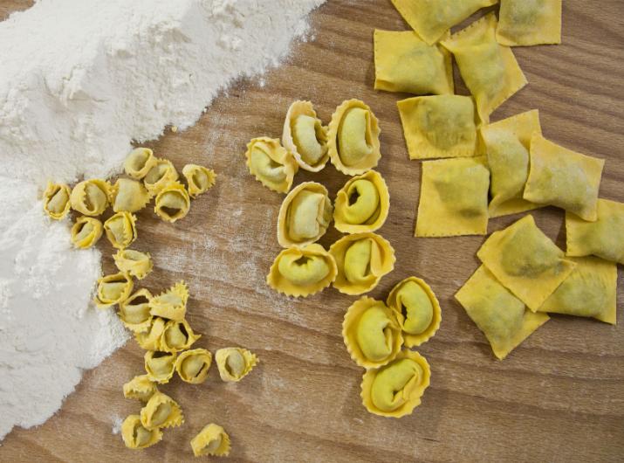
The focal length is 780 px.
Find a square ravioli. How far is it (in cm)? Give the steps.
Pixel: (485, 65)
Edges: (470, 24), (501, 104)
Size in pixels = √((501 − 470)² + (104 − 24)²) = 86 px
True size ≈ 5.5 cm
Distance from the camera = focal length × true size / size in pixels = 780 × 5.5 / 86 = 49.9 cm
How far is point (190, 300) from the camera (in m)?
0.503
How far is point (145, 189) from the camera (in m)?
0.500
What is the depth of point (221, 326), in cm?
50.3
